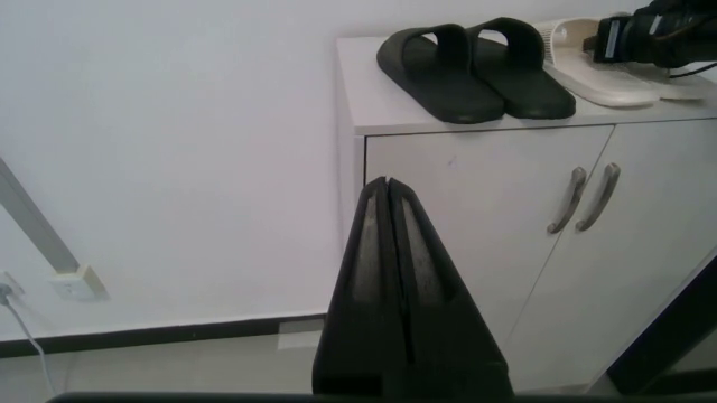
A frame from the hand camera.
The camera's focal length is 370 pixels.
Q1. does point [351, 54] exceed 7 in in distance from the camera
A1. Yes

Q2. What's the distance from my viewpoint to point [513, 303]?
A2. 0.441 m

